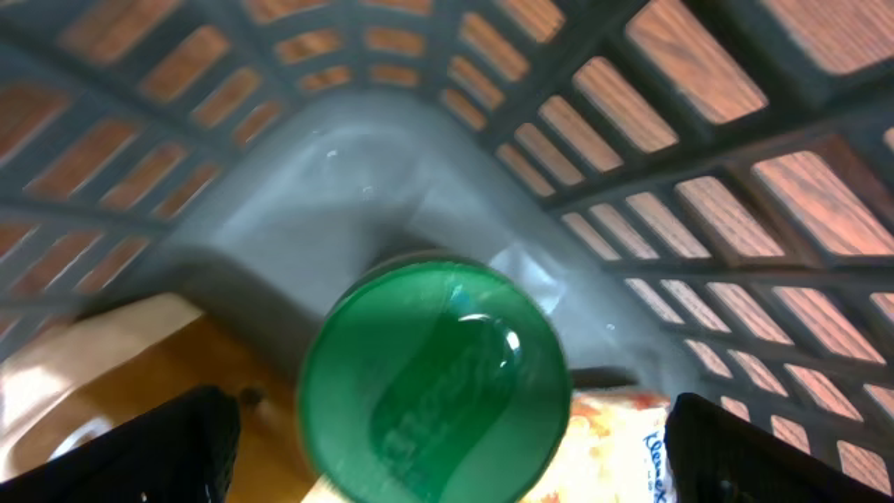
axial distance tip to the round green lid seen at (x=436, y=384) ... 1 centimetre
